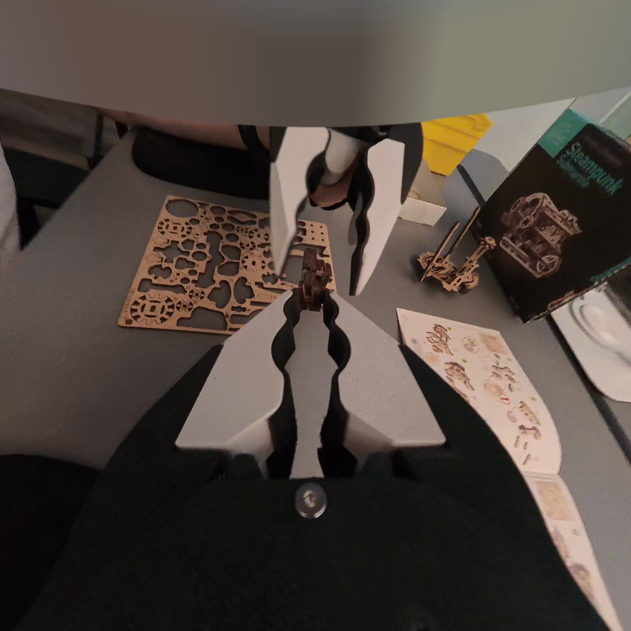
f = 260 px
the cutout sheet @ [191, 263] z-depth (centimeters) = 25.0
pixel [350, 465] distance from lens (centimeters) = 19.2
nearest pick (pixel [397, 148], pixel [203, 583]) = pixel [203, 583]
the cutout sheet @ [191, 263] ↔ pixel [506, 392] distance (centimeters) = 32.7
further back: pixel [518, 127] or pixel [319, 173] = pixel [518, 127]
